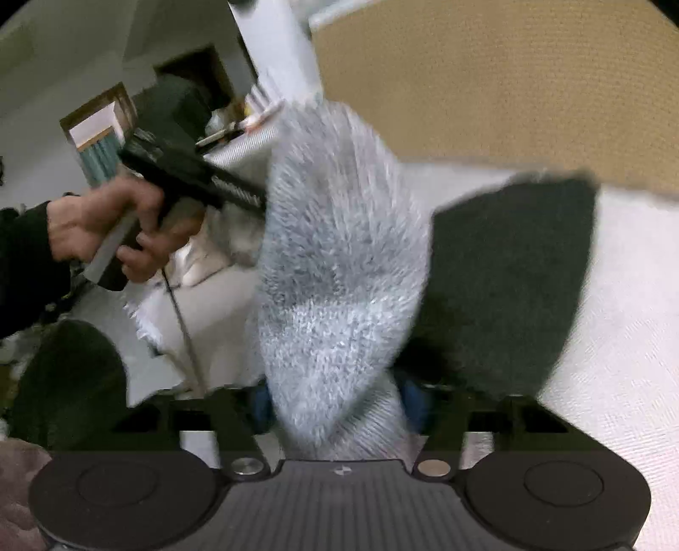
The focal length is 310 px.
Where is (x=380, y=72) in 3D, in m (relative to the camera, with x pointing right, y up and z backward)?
(0.090, 0.521, -0.575)

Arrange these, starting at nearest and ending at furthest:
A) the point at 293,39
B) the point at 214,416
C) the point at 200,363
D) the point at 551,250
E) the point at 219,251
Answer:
the point at 214,416 → the point at 551,250 → the point at 200,363 → the point at 219,251 → the point at 293,39

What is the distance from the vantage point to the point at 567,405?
18.3 cm

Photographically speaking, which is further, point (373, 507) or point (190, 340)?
point (190, 340)

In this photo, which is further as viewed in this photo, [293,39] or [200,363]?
[293,39]

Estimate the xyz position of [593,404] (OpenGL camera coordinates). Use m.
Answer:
(0.192, -0.078, -0.172)

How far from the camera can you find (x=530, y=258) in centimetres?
27.0

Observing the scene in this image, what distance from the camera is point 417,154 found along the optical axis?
62.7 cm

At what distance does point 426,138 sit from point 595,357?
1.827ft

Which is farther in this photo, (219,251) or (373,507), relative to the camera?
(219,251)

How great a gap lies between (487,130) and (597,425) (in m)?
0.531

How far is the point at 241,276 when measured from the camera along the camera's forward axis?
0.505m

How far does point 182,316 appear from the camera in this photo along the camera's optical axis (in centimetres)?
47.5

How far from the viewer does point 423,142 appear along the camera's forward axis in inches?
23.69

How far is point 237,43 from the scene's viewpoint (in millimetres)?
2610

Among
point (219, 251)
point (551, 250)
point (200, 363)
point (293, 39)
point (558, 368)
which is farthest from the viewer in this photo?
point (293, 39)

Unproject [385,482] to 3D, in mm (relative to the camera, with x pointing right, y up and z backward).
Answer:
(8, -34, -52)

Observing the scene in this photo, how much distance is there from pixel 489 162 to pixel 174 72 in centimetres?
386.7

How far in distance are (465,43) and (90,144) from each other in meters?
4.026

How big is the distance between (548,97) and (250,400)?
1.963ft

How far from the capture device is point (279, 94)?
85.4 cm

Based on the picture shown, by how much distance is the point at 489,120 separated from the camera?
1.542 feet

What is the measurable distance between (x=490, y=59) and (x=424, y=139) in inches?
9.41
